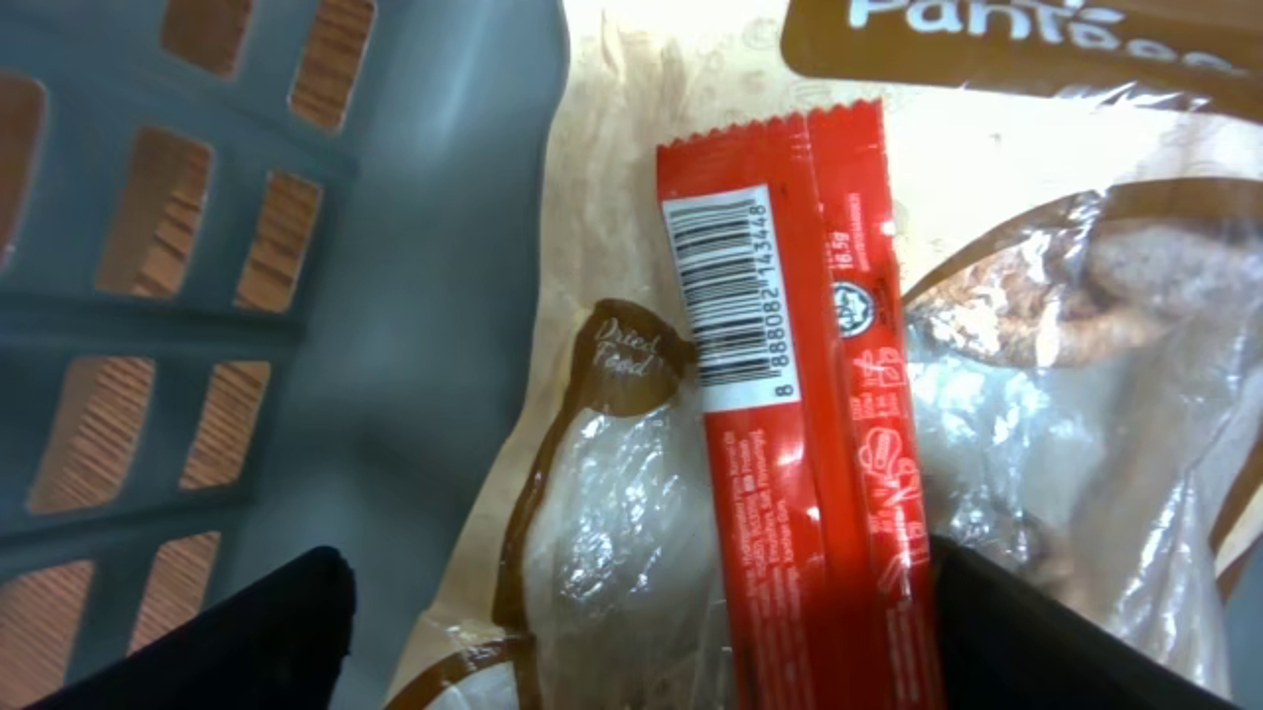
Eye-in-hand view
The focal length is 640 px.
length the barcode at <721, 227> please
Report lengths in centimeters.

It's about 3 cm long.

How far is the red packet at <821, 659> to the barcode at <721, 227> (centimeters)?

6 cm

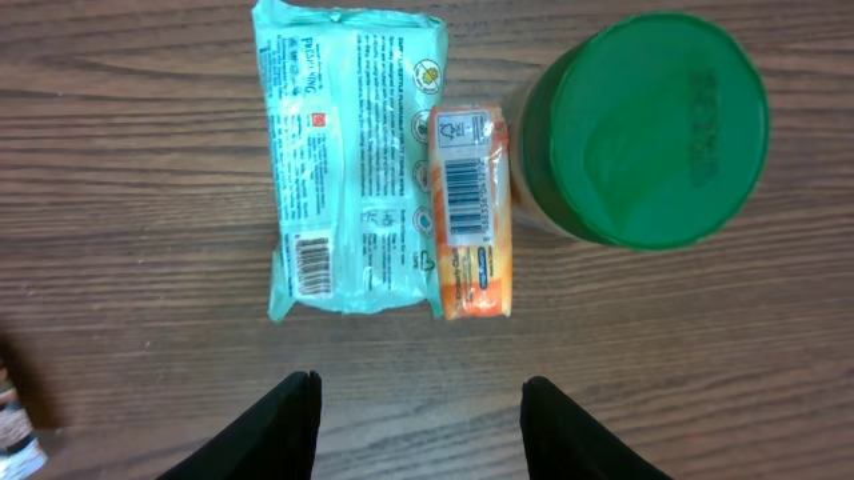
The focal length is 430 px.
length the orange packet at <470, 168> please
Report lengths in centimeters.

It's about 7 cm long.

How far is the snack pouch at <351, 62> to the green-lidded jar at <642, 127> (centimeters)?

10 cm

